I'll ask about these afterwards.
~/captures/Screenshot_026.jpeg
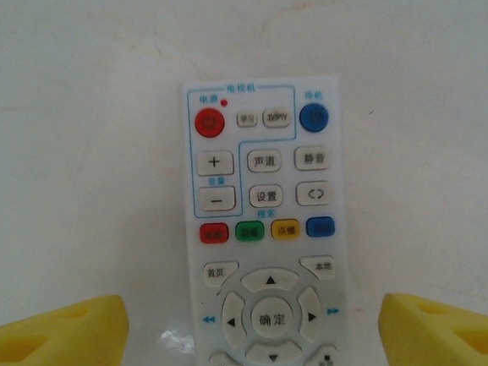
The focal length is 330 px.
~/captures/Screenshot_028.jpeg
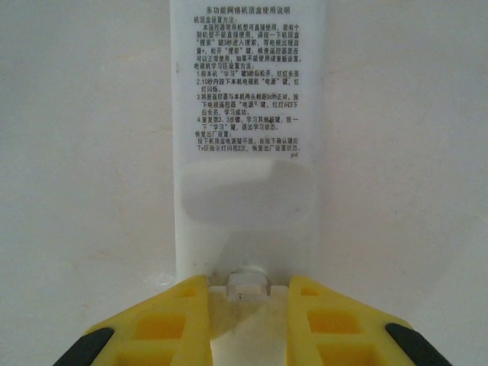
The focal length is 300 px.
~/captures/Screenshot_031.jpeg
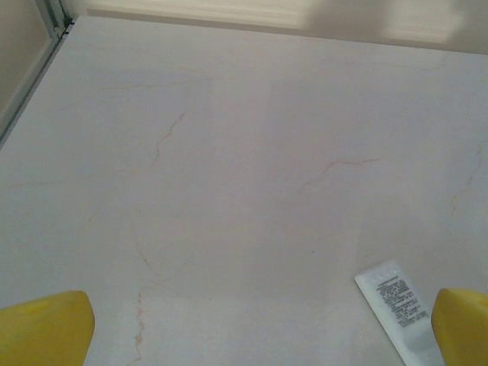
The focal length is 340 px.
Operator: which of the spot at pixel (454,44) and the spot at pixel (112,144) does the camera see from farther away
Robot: spot at pixel (454,44)
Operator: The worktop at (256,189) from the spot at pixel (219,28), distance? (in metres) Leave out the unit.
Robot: 0.345
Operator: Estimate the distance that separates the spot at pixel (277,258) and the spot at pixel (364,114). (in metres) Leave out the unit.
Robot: 0.261
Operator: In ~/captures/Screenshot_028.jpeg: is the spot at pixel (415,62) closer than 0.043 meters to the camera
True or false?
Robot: false
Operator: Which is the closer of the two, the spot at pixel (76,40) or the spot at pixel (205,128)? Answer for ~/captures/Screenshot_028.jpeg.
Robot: spot at pixel (205,128)
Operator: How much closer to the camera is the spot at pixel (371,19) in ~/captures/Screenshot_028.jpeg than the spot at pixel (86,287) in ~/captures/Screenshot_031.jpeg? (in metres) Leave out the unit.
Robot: 0.215
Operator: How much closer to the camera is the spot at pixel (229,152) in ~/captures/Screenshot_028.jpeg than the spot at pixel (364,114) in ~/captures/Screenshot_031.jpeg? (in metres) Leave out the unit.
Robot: 0.398
